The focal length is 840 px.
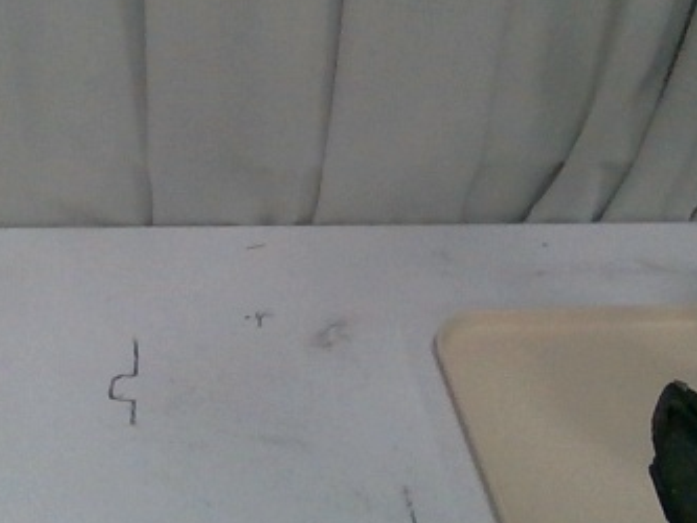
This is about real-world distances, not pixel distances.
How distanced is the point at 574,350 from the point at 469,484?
136mm

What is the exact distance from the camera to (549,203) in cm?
65.3

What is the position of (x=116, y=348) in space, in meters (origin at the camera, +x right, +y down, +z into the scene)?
(-0.142, 0.053, 0.499)

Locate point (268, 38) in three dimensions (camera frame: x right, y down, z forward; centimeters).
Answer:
(-4.9, -13.8, 50.8)

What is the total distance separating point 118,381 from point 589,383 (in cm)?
27.2

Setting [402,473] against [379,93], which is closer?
[402,473]

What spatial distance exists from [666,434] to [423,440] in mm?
363

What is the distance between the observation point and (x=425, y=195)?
621mm

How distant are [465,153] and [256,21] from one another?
18.2cm

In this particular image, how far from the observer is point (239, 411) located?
1.530 feet

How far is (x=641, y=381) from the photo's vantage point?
519 mm

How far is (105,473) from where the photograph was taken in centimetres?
41.7

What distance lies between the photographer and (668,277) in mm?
621

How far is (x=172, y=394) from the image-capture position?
0.470 metres

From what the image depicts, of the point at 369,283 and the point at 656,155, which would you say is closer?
the point at 369,283

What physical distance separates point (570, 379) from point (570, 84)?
0.662 ft

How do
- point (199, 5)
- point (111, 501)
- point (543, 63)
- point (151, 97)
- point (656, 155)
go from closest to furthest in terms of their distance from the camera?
1. point (111, 501)
2. point (199, 5)
3. point (151, 97)
4. point (543, 63)
5. point (656, 155)

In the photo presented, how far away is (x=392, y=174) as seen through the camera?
0.601 m

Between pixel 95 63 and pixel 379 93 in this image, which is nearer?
pixel 95 63

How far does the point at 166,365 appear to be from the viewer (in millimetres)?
491

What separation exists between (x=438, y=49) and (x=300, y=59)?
8.7 cm

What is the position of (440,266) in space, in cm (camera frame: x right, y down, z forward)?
(6.2, 0.3, 60.4)

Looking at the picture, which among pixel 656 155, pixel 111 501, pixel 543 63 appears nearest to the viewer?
pixel 111 501
